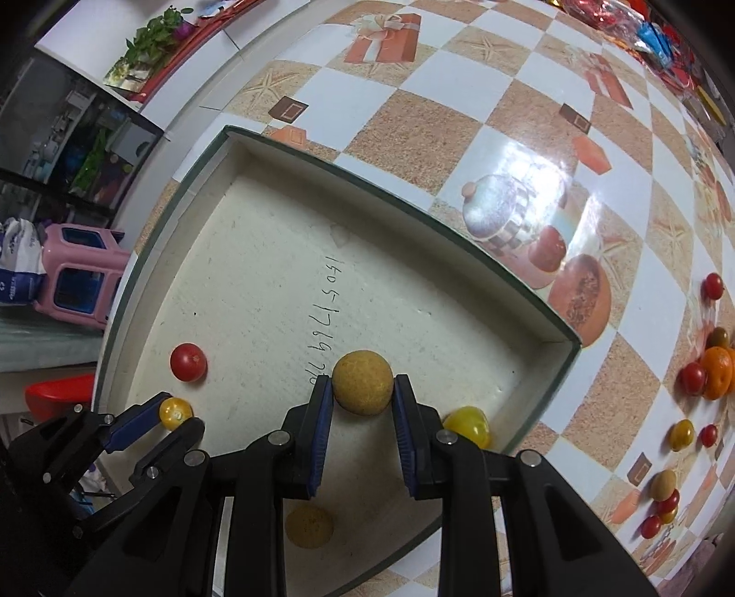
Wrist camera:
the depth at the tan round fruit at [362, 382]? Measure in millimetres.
~109 mm
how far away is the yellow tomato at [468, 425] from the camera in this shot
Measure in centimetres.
~10.7 cm
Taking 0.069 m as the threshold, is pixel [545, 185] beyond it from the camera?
yes
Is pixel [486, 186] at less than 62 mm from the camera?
no
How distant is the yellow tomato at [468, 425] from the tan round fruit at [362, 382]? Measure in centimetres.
~4.9 cm
